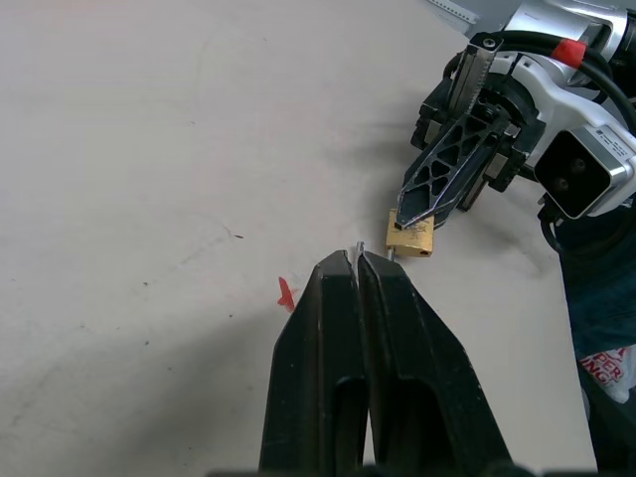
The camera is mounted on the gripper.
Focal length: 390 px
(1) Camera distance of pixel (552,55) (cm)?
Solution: about 20.2 cm
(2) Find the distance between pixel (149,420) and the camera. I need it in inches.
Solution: about 4.6 in
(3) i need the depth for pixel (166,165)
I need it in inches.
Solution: about 7.0 in
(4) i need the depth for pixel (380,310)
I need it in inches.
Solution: about 2.8 in
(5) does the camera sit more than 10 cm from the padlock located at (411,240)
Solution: yep
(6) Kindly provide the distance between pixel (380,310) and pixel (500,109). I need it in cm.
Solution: about 18.4 cm
